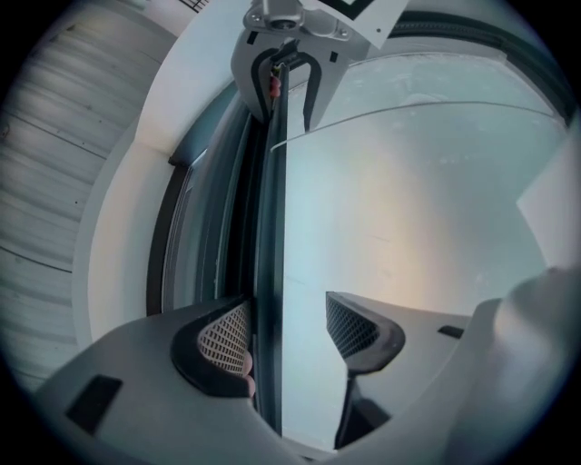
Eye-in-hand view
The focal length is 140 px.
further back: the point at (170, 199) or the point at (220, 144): The point at (170, 199).
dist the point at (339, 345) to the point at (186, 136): 0.830 m.
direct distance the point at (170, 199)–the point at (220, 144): 0.747 m.
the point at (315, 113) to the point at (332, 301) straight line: 0.190 m.
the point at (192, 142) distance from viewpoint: 0.497 m.
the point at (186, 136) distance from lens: 0.470 m.
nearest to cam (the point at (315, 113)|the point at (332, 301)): The point at (332, 301).
